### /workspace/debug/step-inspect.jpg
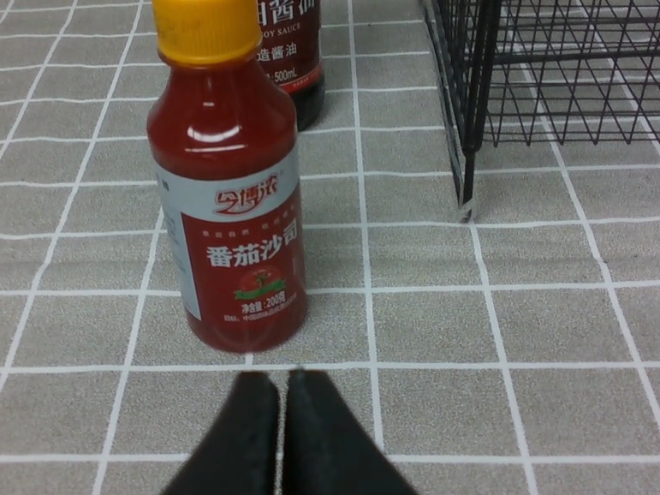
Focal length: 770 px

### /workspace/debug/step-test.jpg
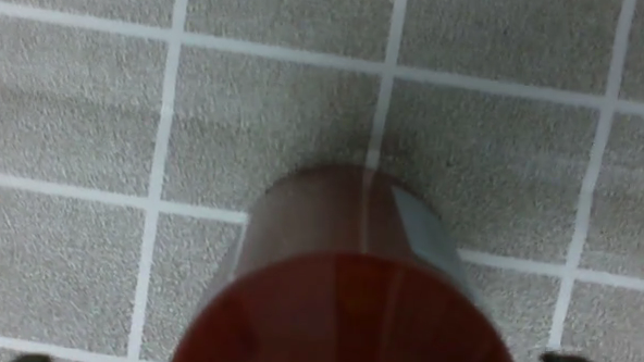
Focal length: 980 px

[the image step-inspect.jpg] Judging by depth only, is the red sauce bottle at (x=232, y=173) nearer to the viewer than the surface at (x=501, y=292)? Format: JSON {"answer": true}
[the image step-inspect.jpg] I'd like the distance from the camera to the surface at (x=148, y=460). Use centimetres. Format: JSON {"answer_cm": 27.5}
